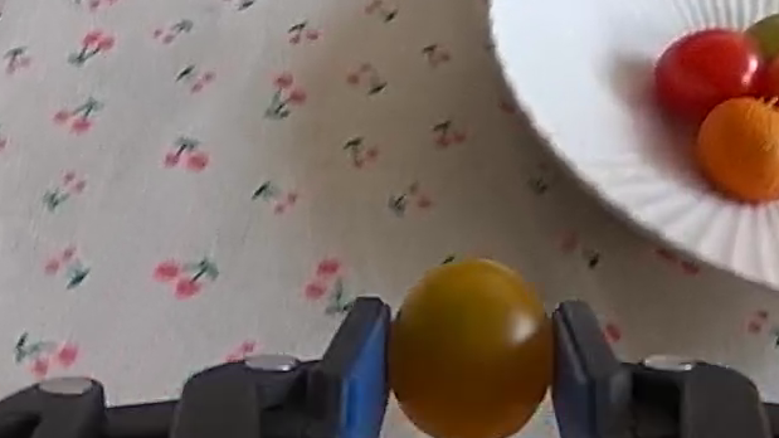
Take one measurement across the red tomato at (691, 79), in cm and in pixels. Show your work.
Physical span ≈ 3.9 cm
Edge pixels: (657, 99), (754, 45)
Span in the image = √((754 - 657)² + (99 - 45)²) = 111 px
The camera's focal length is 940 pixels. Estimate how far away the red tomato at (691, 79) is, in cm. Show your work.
Depth = focal length · physical span / span in the image = 940 · 3.9 / 111 = 33.0 cm
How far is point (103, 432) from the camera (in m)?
0.089
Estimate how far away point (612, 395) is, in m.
0.107
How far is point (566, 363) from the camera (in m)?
0.124
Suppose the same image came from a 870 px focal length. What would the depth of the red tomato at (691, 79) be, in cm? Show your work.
Depth = focal length · physical span / span in the image = 870 · 3.9 / 111 = 30.6 cm
